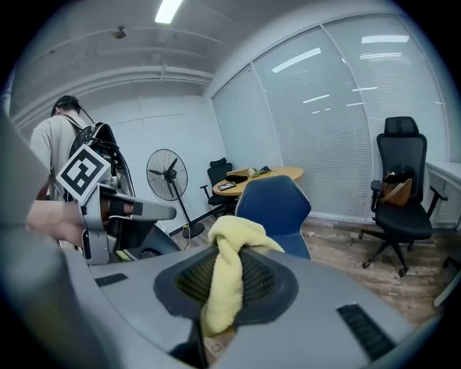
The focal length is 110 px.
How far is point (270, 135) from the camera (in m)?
1.353
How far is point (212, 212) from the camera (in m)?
2.220
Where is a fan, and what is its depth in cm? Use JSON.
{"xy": [167, 173], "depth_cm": 140.5}
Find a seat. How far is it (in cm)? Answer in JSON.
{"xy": [274, 202], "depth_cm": 63.1}
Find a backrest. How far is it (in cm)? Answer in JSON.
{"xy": [218, 169], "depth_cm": 210.1}
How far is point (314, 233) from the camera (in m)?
1.011
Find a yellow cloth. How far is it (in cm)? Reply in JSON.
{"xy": [233, 232], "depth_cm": 9.6}
